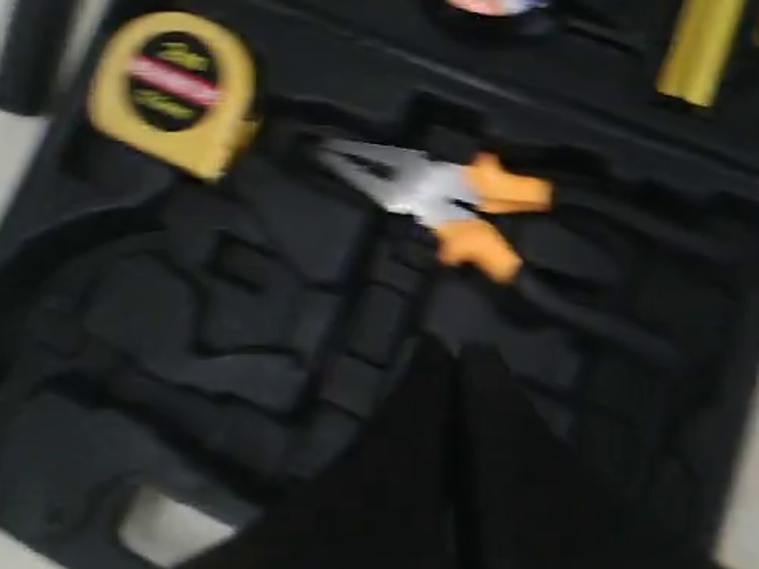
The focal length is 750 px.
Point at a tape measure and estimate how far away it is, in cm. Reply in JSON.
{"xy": [172, 92], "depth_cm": 28.7}
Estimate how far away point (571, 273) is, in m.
0.269
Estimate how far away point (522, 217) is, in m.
0.277
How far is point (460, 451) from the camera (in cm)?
9.9
